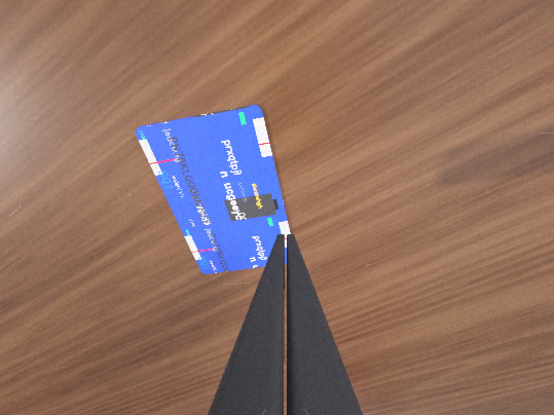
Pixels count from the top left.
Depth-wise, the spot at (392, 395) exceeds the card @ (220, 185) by 4.1 in.
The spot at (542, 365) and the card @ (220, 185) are 10.4 in apart.
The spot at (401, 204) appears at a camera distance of 5.9 in.
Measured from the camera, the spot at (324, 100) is 4.9 in away.
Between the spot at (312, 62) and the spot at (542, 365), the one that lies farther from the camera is the spot at (542, 365).
